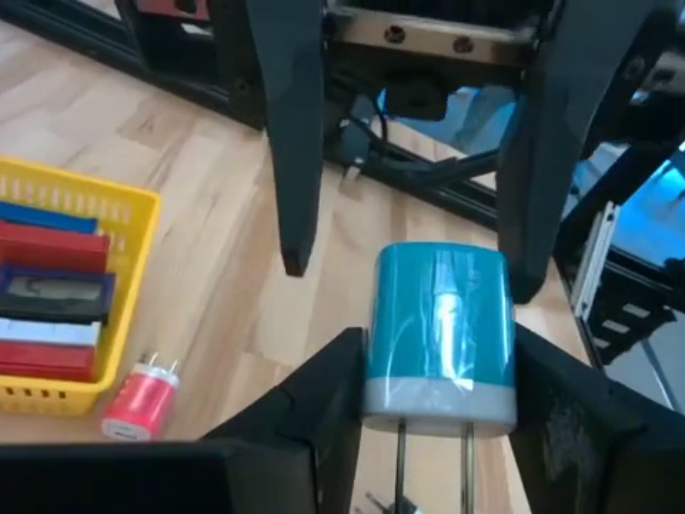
**Tell me how far into the scene the cyan USB charger seen at column 440, row 337 sits, measured from the camera.**
81 millimeters

**Please report the distance between the lens and the point at column 620, row 20.**
99 millimeters

**How much distance separates the camera from the point at column 284, row 349?**
357 millimeters

**Less than 93 millimeters between the lens and the point at column 598, row 420?**
Yes

**What's the range from the camera to the point at column 510, row 170?**
120 millimeters

**What's the z-distance of the point at column 7, row 100 from the camera?**
430 millimeters

